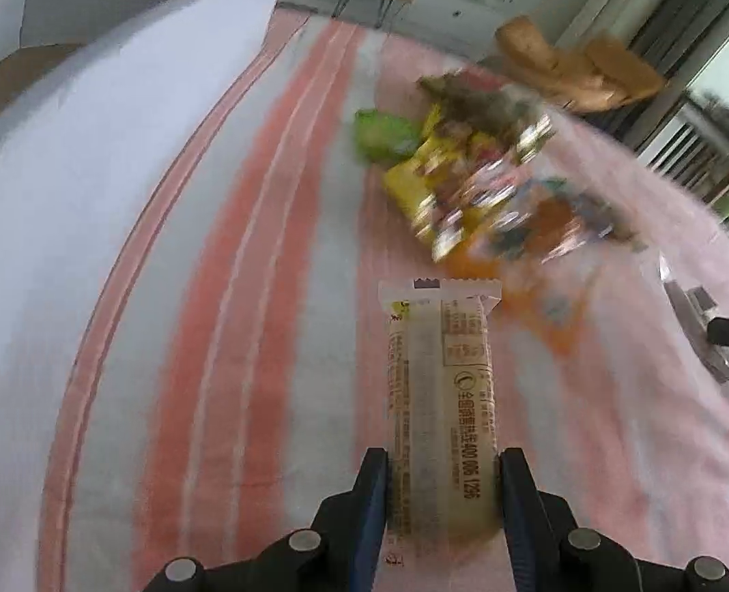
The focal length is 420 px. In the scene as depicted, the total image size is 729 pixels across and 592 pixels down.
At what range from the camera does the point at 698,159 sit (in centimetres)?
168.2

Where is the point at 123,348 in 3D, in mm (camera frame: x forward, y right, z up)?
(150, -98, -17)

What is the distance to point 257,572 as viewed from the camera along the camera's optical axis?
6.4 centimetres

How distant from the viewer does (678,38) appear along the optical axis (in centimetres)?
168.1

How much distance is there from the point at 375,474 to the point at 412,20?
9.324ft

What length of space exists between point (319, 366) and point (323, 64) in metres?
0.331

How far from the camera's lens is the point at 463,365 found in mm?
128

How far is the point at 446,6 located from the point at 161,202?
275.1 cm

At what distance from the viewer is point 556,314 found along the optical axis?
0.801 feet

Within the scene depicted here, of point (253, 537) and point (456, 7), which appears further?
point (456, 7)

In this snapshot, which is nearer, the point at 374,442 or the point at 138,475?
the point at 138,475

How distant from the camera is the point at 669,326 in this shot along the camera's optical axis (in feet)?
0.961

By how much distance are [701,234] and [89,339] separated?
766 millimetres

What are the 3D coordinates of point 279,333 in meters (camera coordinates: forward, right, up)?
(0.177, -0.036, -0.015)

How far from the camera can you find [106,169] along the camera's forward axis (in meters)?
0.142

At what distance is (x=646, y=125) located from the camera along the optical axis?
6.691 feet

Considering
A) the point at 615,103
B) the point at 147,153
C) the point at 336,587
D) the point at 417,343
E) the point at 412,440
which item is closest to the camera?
the point at 336,587

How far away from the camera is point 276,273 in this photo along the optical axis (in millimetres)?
196

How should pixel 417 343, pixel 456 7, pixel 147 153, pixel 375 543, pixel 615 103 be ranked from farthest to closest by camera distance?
pixel 456 7
pixel 615 103
pixel 147 153
pixel 417 343
pixel 375 543

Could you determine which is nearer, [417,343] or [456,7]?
[417,343]

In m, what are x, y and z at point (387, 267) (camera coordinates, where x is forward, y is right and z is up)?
(0.221, 0.012, 0.015)

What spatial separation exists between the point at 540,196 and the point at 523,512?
30.7 centimetres
